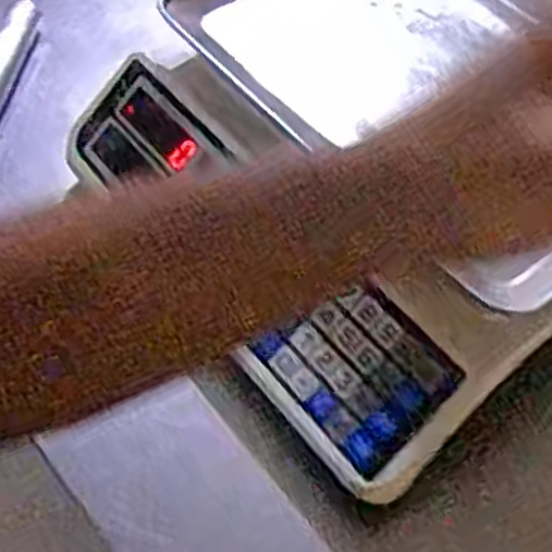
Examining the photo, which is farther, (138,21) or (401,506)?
(138,21)

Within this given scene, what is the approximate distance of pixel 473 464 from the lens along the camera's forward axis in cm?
48.1

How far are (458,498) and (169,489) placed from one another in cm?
15.3

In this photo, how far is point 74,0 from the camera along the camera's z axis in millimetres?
773

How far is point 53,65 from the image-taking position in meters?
0.743

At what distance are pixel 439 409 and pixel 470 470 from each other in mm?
36

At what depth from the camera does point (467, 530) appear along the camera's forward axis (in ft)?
1.573

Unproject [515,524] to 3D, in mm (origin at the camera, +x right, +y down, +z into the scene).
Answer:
(126, 130, 475)

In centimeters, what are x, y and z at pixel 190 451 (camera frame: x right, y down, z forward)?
(-4.4, 9.1, 48.2)

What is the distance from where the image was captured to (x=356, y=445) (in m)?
0.490

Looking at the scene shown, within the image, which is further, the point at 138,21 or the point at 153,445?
the point at 138,21

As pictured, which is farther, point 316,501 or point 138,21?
point 138,21

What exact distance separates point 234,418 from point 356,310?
8.9cm

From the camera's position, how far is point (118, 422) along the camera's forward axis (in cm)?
47.1

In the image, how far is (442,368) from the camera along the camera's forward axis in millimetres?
483

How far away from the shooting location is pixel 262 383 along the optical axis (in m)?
0.484

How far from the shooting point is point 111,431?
470 mm

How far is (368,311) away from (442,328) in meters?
0.041

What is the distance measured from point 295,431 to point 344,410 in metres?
0.029

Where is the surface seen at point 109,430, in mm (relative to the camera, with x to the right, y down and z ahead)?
(-85, 78, 470)

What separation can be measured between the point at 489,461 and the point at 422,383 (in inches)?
2.11
